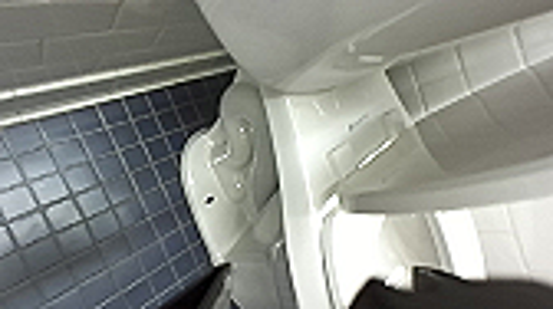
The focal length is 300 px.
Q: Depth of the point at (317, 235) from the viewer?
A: Approx. 342 mm.
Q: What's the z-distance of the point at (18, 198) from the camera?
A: Approx. 521 mm.
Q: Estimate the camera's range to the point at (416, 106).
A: Approx. 607 mm.
